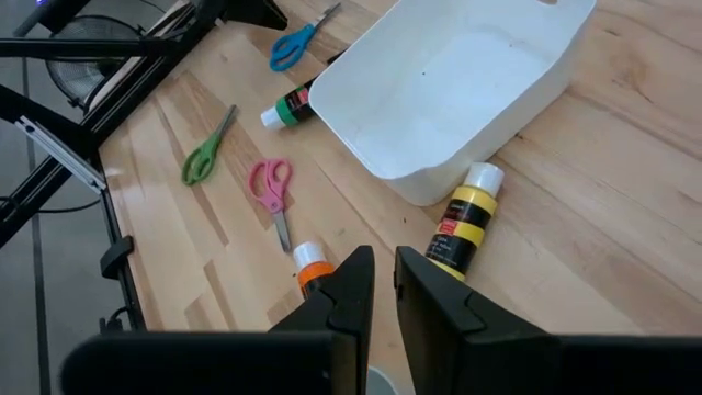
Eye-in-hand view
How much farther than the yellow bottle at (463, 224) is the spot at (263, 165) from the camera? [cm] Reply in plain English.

Around 16.0cm deeper.

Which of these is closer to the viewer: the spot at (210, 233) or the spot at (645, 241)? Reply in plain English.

I'd say the spot at (645, 241).

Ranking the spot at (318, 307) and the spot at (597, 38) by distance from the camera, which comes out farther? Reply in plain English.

The spot at (597, 38) is the more distant one.

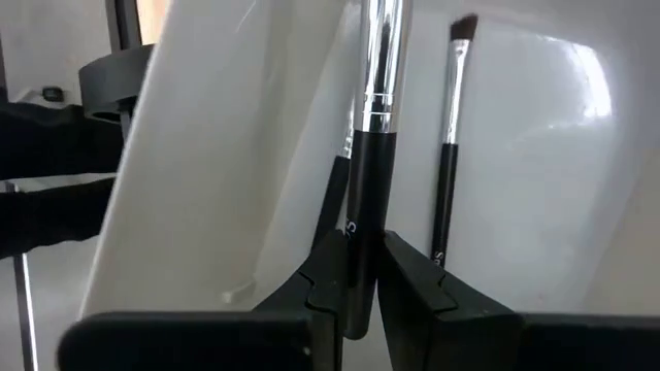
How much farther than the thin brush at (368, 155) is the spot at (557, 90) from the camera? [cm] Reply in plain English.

Around 3.2cm deeper.

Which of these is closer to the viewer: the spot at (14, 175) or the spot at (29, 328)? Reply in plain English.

I'd say the spot at (14, 175).

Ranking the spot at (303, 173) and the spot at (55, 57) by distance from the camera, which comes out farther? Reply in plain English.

The spot at (55, 57) is the more distant one.

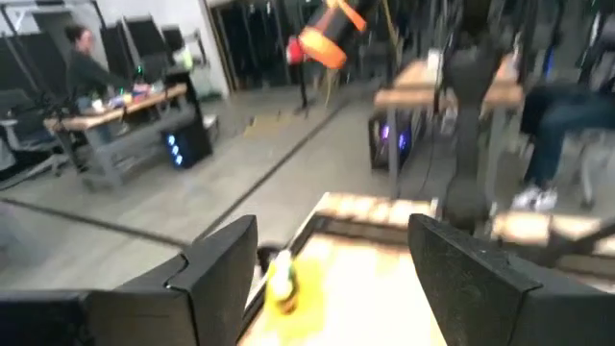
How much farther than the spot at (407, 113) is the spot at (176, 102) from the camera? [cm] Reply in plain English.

Around 133.8cm deeper.

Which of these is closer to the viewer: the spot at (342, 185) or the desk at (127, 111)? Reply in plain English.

I'd say the spot at (342, 185).

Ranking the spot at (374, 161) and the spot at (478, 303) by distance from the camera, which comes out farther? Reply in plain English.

The spot at (374, 161) is the more distant one.

